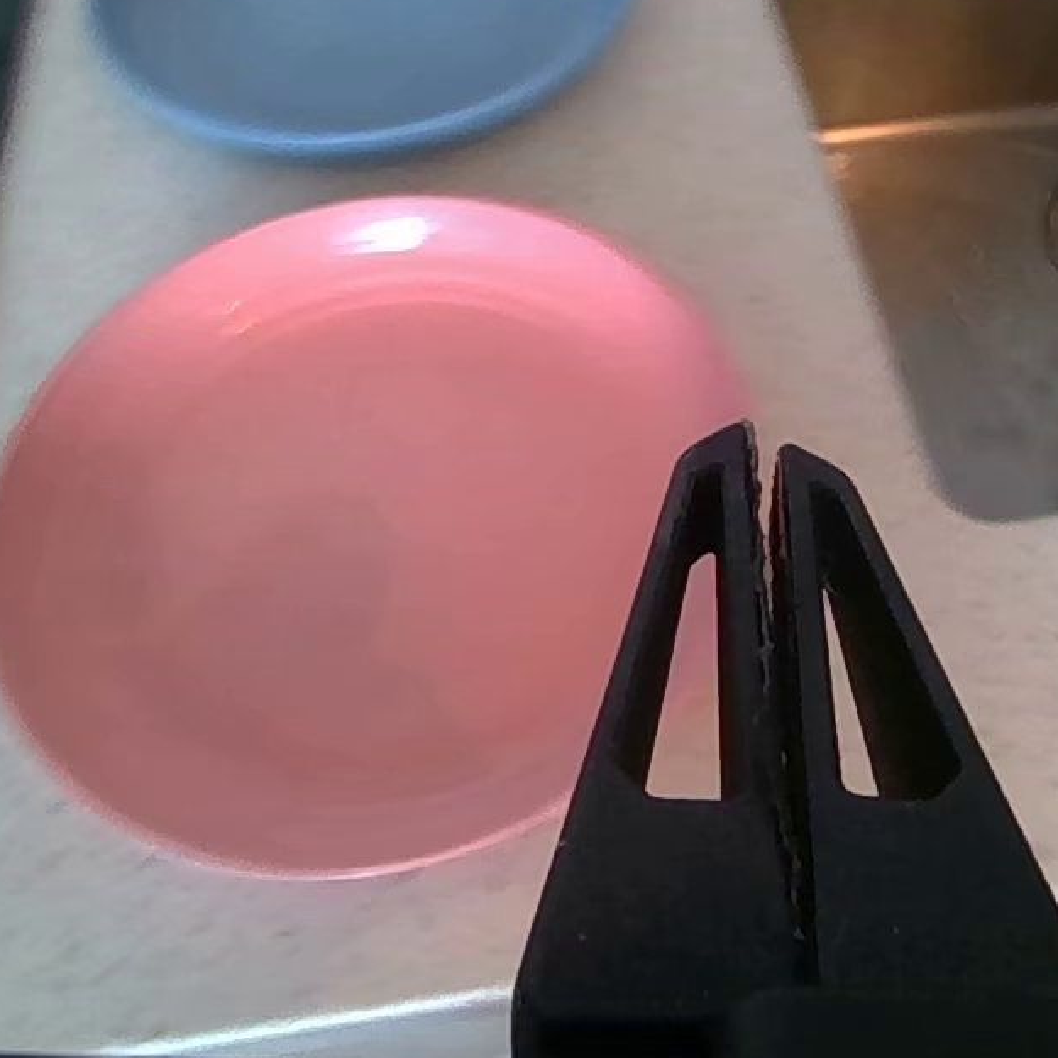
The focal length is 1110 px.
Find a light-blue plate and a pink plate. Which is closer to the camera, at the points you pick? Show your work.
Light-blue plate: at (337, 26), depth ≈ 42.5 cm
Pink plate: at (337, 462), depth ≈ 31.9 cm
Comparison: 31.9 < 42.5
Closer: pink plate
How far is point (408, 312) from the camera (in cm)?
34.1
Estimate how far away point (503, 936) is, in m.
0.257
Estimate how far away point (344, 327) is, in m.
0.339
